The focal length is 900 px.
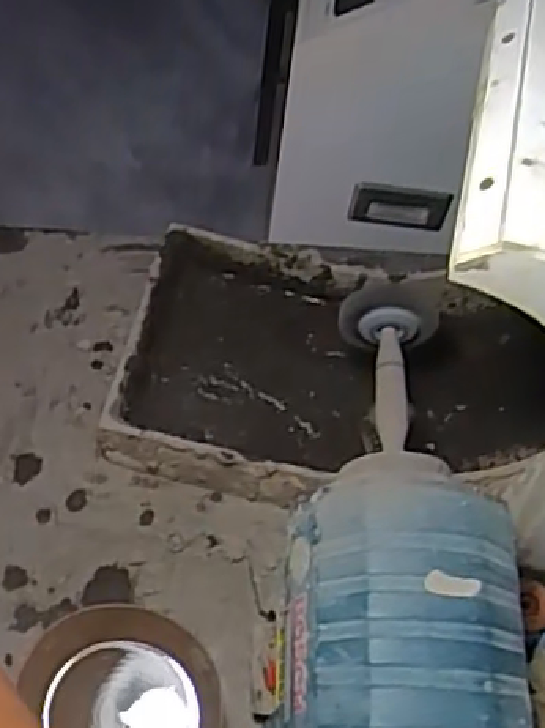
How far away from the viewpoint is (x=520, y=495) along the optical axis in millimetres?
576

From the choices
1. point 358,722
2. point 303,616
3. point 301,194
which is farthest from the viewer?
point 301,194

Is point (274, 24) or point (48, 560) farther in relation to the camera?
point (274, 24)

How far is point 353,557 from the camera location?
1.573ft

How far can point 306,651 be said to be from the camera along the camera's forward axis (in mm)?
476

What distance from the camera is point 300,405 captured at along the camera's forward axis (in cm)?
70.9

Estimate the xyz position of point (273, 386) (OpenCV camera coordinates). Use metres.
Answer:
(0.000, 0.019, 0.714)

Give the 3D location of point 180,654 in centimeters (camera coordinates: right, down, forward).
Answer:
(-5.7, 18.0, 54.5)

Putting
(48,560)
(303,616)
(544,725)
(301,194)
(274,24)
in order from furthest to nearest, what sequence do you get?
(274,24), (301,194), (48,560), (544,725), (303,616)

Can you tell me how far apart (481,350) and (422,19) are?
0.303 metres

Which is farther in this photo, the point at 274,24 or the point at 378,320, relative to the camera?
the point at 274,24

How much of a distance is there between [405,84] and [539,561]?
1.555ft

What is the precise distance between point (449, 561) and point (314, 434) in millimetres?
242

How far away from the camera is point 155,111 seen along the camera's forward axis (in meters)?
1.766

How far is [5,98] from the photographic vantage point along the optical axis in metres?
1.784

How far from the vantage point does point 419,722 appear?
429mm

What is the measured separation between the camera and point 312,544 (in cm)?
49.7

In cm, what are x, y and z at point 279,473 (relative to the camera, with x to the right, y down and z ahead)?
(0.5, 7.8, 63.5)

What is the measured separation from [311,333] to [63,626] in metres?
0.315

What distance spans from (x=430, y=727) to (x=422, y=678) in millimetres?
23

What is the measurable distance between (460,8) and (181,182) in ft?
3.150

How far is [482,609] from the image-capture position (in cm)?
46.3

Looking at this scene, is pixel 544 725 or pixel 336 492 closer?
pixel 336 492
